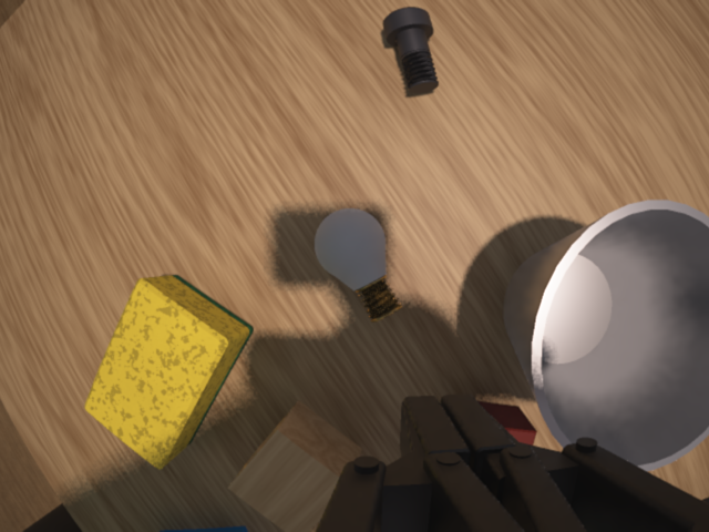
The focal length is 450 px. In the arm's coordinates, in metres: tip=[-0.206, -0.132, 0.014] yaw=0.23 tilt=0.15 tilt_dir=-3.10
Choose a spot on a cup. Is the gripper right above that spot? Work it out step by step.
Cup: at (635, 330)
Spot straight below the gripper: (420, 344)
Error right in the image ≈ 0.104 m
Error up in the image ≈ 0.011 m
Image right, in the arm's axes = (cos(yaw), sin(yaw)) = (cos(0.23), sin(0.23)) = (0.974, 0.228)
Image up, in the arm's axes = (-sin(yaw), cos(yaw)) = (-0.228, 0.974)
Move = error right × image right + error up × image up = 0.104 × (0.974, 0.228) + 0.011 × (-0.228, 0.974) = (0.099, 0.034) m
Target = tip + move = (-0.206, -0.132) + (0.099, 0.034) = (-0.107, -0.098) m
Length of the move = √(0.099² + 0.034²) = 0.105 m
Lined up (within 0.02 m)? 0.105 ≥ 0.02, so no
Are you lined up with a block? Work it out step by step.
Block: at (295, 470)
Spot straight below the gripper: (420, 344)
Error right in the image ≈ -0.055 m
Error up in the image ≈ -0.052 m
Image right, in the arm's axes = (cos(yaw), sin(yaw)) = (cos(0.23), sin(0.23)) = (0.974, 0.228)
Image up, in the arm's axes = (-sin(yaw), cos(yaw)) = (-0.228, 0.974)
Move = error right × image right + error up × image up = -0.055 × (0.974, 0.228) + (-0.052) × (-0.228, 0.974) = (-0.042, -0.063) m
Target = tip + move = (-0.206, -0.132) + (-0.042, -0.063) = (-0.248, -0.195) m
Length of the move = √((-0.042)² + (-0.063)²) = 0.076 m
Lined up (within 0.02 m)? 0.076 ≥ 0.02, so no
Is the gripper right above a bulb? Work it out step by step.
Bulb: at (357, 258)
Spot straight below the gripper: (420, 344)
Error right in the image ≈ -0.030 m
Error up in the image ≈ 0.044 m
Image right, in the arm's axes = (cos(yaw), sin(yaw)) = (cos(0.23), sin(0.23)) = (0.974, 0.228)
Image up, in the arm's axes = (-sin(yaw), cos(yaw)) = (-0.228, 0.974)
Move = error right × image right + error up × image up = -0.030 × (0.974, 0.228) + 0.044 × (-0.228, 0.974) = (-0.039, 0.036) m
Target = tip + move = (-0.206, -0.132) + (-0.039, 0.036) = (-0.245, -0.096) m
Length of the move = √((-0.039)² + 0.036²) = 0.053 m
Lined up (within 0.02 m)? 0.053 ≥ 0.02, so no
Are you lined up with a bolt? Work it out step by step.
Bolt: at (412, 45)
Spot straight below the gripper: (420, 344)
Error right in the image ≈ -0.004 m
Error up in the image ≈ 0.147 m
Image right, in the arm's axes = (cos(yaw), sin(yaw)) = (cos(0.23), sin(0.23)) = (0.974, 0.228)
Image up, in the arm's axes = (-sin(yaw), cos(yaw)) = (-0.228, 0.974)
Move = error right × image right + error up × image up = -0.004 × (0.974, 0.228) + 0.147 × (-0.228, 0.974) = (-0.037, 0.142) m
Target = tip + move = (-0.206, -0.132) + (-0.037, 0.142) = (-0.243, 0.010) m
Length of the move = √((-0.037)² + 0.142²) = 0.147 m
Lined up (within 0.02 m)? 0.147 ≥ 0.02, so no
